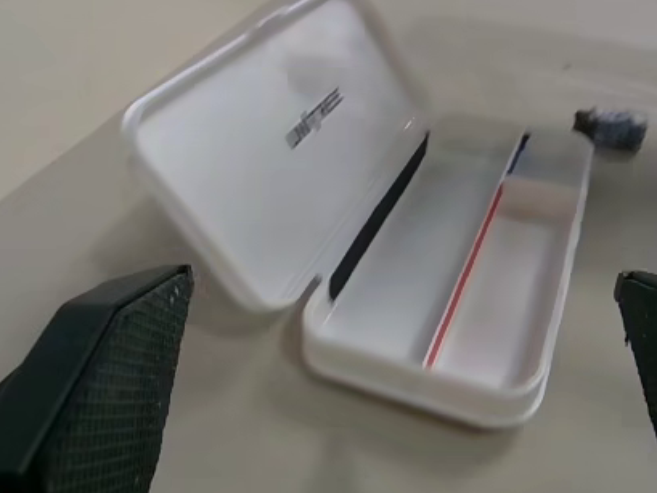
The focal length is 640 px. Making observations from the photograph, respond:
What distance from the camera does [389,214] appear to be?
0.981ft

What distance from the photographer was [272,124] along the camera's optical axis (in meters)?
0.252

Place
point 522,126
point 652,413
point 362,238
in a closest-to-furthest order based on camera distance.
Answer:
point 652,413
point 362,238
point 522,126

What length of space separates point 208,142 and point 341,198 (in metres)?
0.069

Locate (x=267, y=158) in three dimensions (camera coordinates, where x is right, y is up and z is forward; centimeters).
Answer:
(-2.3, 3.4, 24.4)

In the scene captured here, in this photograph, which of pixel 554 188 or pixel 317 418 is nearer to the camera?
pixel 317 418

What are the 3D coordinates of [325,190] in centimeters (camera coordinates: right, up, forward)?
(-0.1, 2.3, 26.4)

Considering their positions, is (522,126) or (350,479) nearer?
(350,479)

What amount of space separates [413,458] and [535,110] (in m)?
0.261

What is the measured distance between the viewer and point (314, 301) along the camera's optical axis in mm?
236

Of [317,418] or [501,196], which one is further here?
[501,196]

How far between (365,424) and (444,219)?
0.399 feet

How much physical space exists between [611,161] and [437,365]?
0.183 meters

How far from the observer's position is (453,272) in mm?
269

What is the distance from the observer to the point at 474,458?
198mm

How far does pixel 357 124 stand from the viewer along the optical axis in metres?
0.297

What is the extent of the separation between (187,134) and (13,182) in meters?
0.178

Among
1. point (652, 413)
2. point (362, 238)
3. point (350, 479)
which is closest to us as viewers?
point (652, 413)

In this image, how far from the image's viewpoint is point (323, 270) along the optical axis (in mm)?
248

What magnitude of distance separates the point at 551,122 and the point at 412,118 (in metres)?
0.100

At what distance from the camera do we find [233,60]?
0.248 metres

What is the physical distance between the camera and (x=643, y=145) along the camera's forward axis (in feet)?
1.147

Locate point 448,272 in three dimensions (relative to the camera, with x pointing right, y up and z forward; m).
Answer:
(0.052, -0.011, 0.269)
